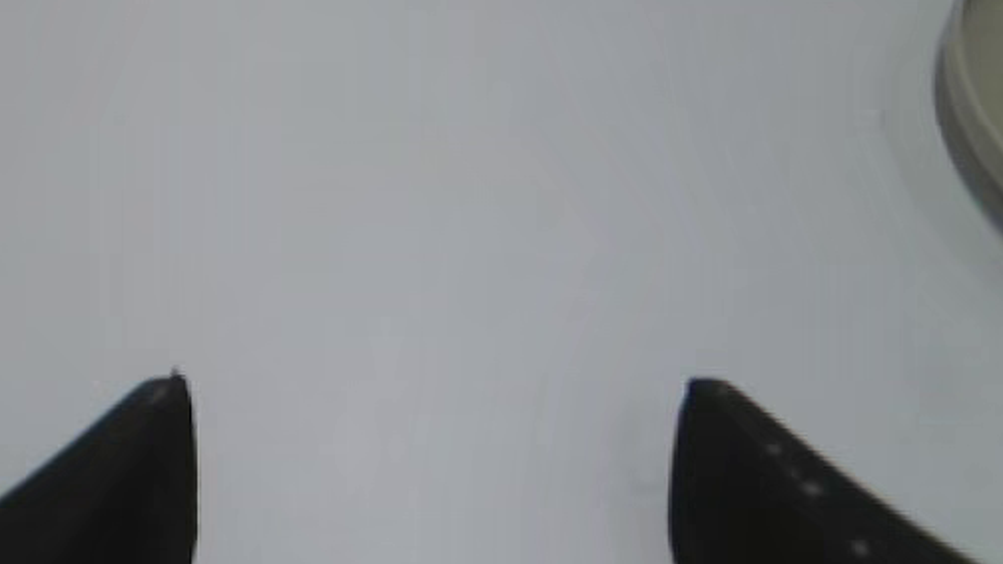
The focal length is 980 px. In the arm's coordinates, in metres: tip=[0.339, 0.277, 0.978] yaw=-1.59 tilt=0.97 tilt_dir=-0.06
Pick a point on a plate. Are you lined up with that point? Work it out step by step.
Plate: at (990, 72)
Where the gripper would land if lowered straight down: below the picture
Error right in the picture ≈ 0.240 m
Error up in the picture ≈ 0.231 m
Picture right, in the arm's axes = (cos(yaw), sin(yaw)) = (cos(-1.59), sin(-1.59)) = (-0.019, -1.000)
Picture up, in the arm's axes = (-sin(yaw), cos(yaw)) = (1.000, -0.019)
Move = error right * picture right + error up * picture up = 0.240 * (-0.019, -1.000) + 0.231 * (1.000, -0.019) = (0.226, -0.244) m
Target = tip + move = (0.339, 0.277) + (0.226, -0.244) = (0.565, 0.033) m
Distance to move = sqrt(0.226^2 + (-0.244)^2) = 0.333 m
Lined up (within 0.02 m)? 0.333 >= 0.02, so no
